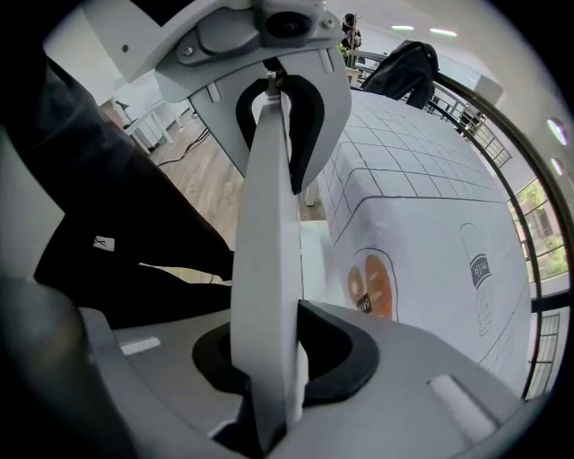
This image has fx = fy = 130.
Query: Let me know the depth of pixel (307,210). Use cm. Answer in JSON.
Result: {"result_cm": 101.7}
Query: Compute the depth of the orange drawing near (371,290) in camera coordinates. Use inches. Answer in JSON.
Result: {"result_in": 5.2}
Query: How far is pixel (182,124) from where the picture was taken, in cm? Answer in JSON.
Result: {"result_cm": 208.2}
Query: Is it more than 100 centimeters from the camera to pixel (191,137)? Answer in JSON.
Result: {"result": true}
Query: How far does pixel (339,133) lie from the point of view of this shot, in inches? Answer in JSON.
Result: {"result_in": 3.2}
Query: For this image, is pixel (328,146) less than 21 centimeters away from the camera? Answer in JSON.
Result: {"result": true}
